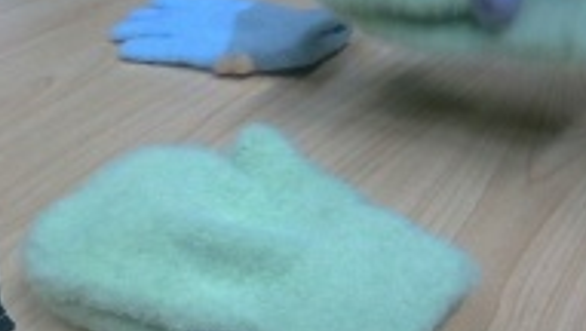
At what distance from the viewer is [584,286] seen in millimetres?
188

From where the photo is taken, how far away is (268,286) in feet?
0.532

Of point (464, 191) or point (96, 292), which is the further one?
point (464, 191)

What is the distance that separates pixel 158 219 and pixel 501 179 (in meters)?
0.121

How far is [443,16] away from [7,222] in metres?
0.165

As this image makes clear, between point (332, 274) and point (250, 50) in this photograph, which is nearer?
point (332, 274)

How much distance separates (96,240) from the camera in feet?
0.563

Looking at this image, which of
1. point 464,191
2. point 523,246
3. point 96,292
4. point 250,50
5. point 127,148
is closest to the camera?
point 96,292

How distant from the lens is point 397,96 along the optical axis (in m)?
0.286

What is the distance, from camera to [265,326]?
15.3 centimetres

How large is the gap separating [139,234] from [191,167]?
1.20 inches

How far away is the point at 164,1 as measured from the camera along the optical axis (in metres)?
0.374

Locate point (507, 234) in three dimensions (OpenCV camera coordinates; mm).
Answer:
(65, 21, 207)

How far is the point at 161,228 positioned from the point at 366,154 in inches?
3.83

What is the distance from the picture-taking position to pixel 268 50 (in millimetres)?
300

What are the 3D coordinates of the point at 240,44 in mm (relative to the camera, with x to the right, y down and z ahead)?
(-25, -57, 312)

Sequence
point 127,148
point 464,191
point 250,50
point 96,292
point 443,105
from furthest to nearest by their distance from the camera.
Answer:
1. point 250,50
2. point 443,105
3. point 127,148
4. point 464,191
5. point 96,292

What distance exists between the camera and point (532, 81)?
297 mm

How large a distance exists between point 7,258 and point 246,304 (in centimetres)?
8.9

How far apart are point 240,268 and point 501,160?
11.8cm

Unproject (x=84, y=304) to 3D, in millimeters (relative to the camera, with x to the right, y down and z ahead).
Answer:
(-54, 36, 167)

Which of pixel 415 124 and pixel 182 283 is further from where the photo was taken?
pixel 415 124

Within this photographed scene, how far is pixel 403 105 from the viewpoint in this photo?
28.1cm
